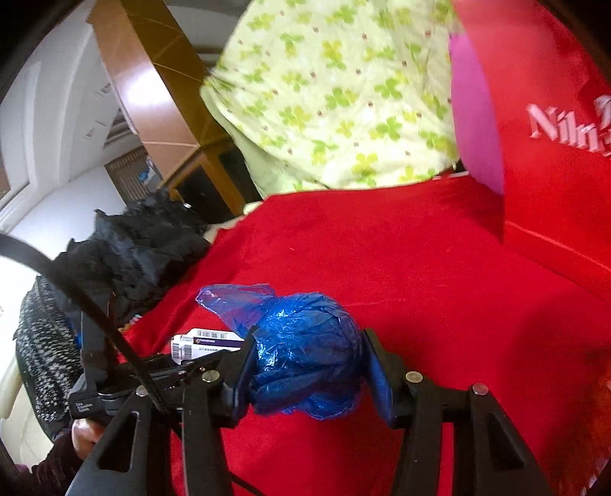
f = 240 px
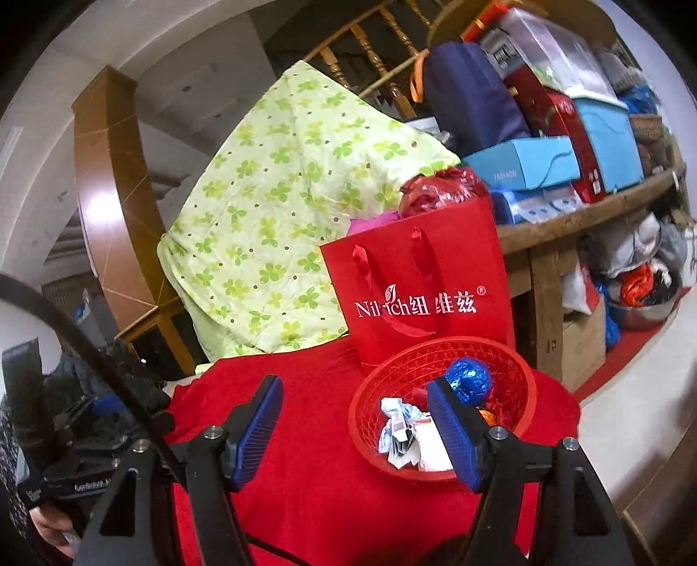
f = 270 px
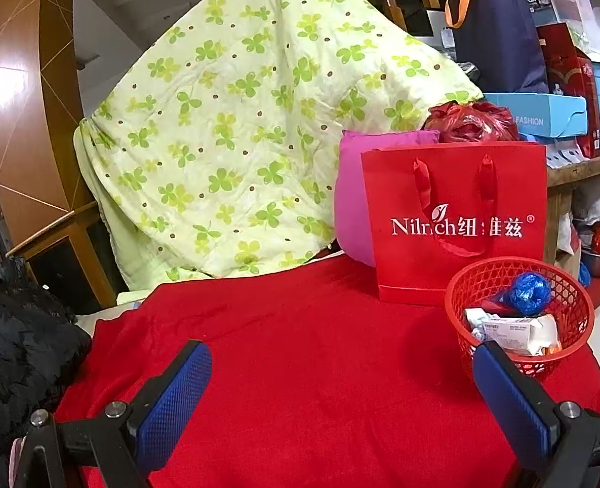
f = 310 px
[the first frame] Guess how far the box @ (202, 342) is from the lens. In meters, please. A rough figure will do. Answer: 0.22
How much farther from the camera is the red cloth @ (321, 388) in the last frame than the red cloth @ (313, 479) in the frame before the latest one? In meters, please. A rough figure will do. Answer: 0.10
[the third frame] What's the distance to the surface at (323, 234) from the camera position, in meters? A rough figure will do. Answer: 1.15
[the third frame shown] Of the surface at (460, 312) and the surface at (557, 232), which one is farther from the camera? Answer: surface at (557, 232)
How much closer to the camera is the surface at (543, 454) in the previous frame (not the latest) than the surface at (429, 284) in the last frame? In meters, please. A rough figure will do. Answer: 0.53
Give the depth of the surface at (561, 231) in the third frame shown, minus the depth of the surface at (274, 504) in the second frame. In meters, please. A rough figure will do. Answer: 0.34
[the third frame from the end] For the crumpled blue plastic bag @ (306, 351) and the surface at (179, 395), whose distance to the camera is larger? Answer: crumpled blue plastic bag @ (306, 351)
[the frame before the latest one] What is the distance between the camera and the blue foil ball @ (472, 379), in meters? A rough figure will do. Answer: 0.30
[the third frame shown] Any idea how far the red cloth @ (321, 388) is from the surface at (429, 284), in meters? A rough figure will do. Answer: 0.30
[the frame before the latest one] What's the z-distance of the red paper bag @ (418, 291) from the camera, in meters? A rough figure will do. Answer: 0.45
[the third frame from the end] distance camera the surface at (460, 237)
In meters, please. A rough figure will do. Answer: 0.32
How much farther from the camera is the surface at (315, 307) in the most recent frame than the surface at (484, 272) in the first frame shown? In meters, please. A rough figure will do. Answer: 0.51
